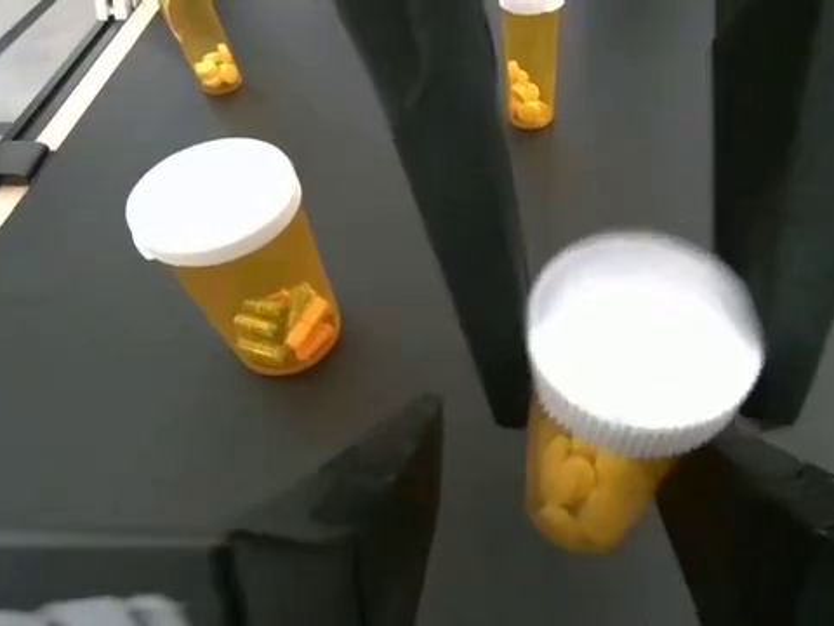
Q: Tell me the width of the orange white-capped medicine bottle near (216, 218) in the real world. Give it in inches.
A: roughly 1.5 inches
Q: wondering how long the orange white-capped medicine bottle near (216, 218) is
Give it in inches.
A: roughly 2.9 inches
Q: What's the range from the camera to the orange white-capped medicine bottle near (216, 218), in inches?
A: roughly 5.8 inches
